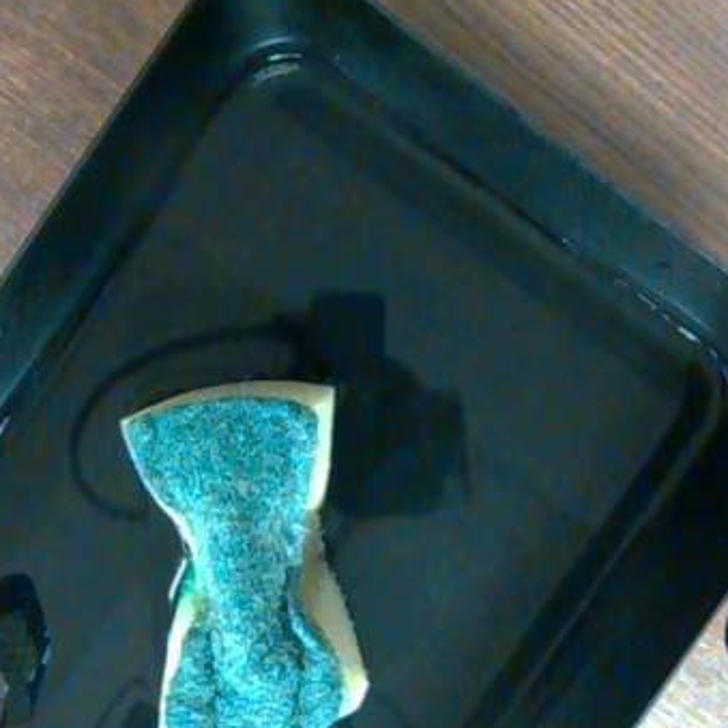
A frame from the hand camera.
### Forward gap along the gripper's pointing direction between gripper tips and the green-and-yellow sponge @ column 241, row 546 (cm)?
7

### am i left of the green-and-yellow sponge @ column 241, row 546
Nope

